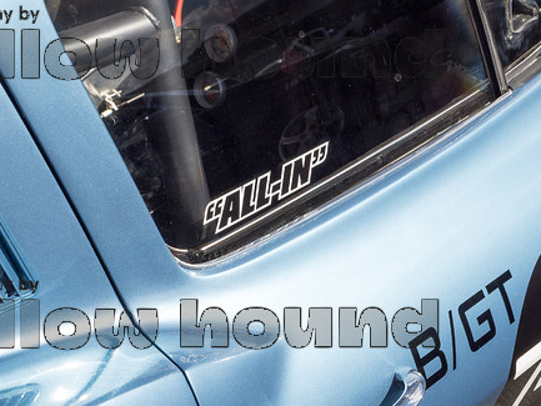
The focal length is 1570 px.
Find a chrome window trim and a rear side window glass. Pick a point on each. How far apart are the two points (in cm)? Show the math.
Chrome window trim: pixel (351, 174), depth ≈ 224.2 cm
Rear side window glass: pixel (271, 40), depth ≈ 219.7 cm
Offset across the image ≈ 22.3 cm
Depth offset = 224.2 − 219.7 = 4.5 cm
Straight-line distance = √(offset across the image² + depth offset²) = √(22.3² + 4.5²) = 22.7 cm
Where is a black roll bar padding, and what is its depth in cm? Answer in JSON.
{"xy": [165, 85], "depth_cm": 209.5}
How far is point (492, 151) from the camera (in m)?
2.337
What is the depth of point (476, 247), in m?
2.249
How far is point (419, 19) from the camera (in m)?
2.374
